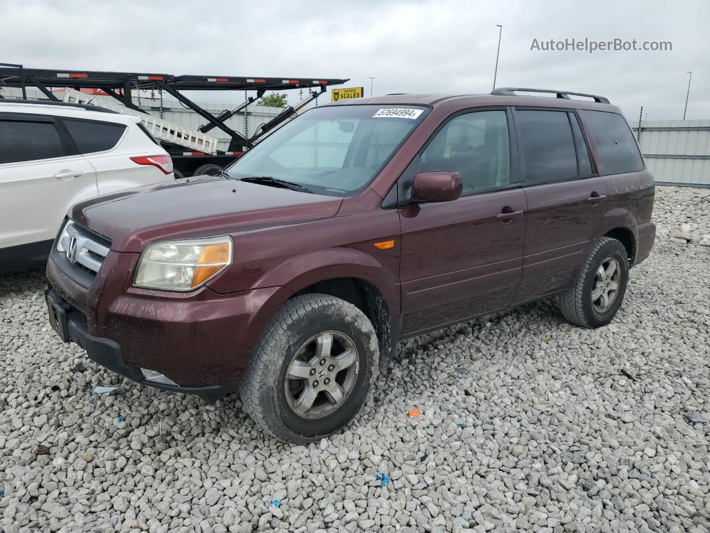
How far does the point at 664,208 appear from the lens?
12.9 m

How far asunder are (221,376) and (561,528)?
1665 mm

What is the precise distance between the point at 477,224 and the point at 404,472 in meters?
1.55

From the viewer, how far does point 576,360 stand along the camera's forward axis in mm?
4195

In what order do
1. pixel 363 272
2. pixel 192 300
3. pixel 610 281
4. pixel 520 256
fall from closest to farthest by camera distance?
pixel 192 300 → pixel 363 272 → pixel 520 256 → pixel 610 281

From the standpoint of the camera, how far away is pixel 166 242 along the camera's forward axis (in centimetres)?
251

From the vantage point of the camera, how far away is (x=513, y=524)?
8.13 ft

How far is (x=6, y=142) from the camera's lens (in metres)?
5.02

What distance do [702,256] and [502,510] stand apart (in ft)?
24.3

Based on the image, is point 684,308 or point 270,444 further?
point 684,308

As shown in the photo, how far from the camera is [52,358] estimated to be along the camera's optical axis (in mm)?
3906

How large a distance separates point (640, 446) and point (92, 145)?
531 cm

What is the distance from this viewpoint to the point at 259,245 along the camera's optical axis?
2588mm

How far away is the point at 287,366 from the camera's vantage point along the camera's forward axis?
2.72 meters

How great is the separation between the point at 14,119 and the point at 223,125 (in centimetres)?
522

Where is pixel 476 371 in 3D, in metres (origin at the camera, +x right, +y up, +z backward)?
(0.86, -0.74, -3.94)

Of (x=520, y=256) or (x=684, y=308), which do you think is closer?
(x=520, y=256)

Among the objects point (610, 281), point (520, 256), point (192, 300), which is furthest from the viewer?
point (610, 281)

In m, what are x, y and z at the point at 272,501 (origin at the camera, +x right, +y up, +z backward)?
(-0.38, -1.08, -2.57)

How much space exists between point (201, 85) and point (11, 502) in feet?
29.1

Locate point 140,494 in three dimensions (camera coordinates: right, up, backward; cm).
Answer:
(-100, -106, -259)

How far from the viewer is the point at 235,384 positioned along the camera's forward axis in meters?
2.65

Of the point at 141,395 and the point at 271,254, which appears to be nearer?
the point at 271,254
